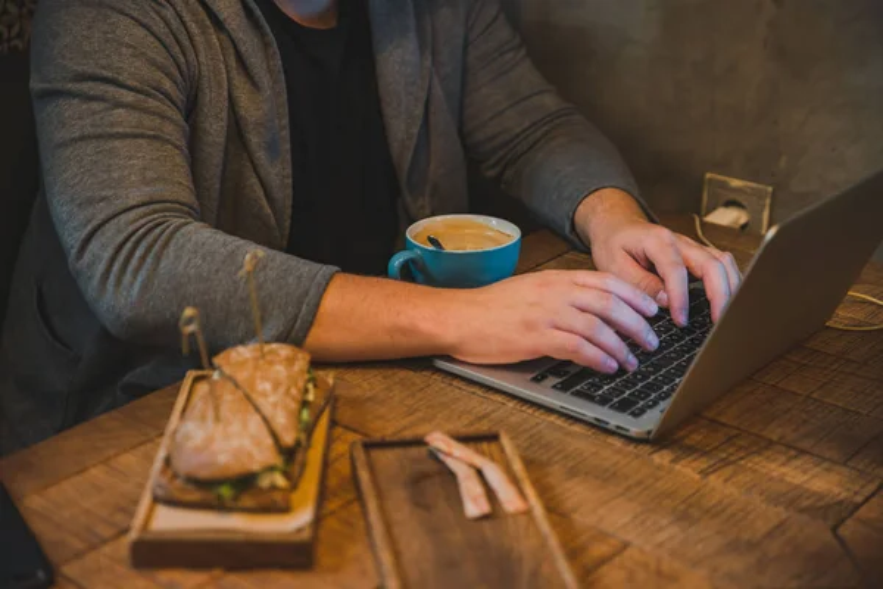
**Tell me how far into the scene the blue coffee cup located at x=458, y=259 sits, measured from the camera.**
159 cm

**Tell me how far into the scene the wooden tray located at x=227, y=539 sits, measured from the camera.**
118 cm

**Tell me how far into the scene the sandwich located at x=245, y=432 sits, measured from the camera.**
123 cm

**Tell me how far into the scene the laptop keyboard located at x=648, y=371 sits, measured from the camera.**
146 cm

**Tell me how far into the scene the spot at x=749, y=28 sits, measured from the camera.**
194 cm

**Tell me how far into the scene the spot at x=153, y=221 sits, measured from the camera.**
151 cm

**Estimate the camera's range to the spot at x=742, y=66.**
197 cm

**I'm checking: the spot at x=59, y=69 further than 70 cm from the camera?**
Yep

